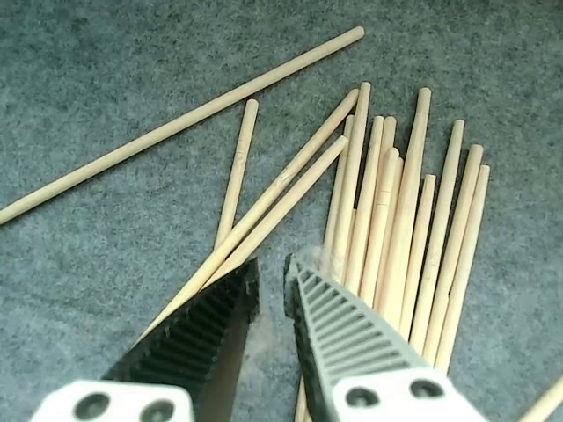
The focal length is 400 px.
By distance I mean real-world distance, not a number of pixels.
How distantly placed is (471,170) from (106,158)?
154 mm

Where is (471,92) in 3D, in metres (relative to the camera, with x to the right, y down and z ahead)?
(0.090, -0.052, 0.182)

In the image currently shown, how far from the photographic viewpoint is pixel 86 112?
0.555 ft

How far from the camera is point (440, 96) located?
18.0 cm

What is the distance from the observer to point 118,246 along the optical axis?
16.3 cm

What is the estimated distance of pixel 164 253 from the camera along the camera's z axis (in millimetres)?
164

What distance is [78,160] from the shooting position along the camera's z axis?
0.166m

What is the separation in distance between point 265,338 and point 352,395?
0.092m

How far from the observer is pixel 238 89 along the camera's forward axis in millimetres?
171

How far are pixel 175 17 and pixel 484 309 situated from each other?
18.3 centimetres

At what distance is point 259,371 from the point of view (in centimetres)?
15.9

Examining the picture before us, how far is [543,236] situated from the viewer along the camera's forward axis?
176 millimetres

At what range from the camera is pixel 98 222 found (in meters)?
0.164

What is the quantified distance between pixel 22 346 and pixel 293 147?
0.134m

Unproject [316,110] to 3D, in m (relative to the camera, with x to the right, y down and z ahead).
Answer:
(0.019, -0.043, 0.176)

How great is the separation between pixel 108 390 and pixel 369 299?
107mm

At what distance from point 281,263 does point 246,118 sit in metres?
0.063

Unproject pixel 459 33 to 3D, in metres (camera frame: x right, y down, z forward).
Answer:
(0.086, -0.080, 0.185)
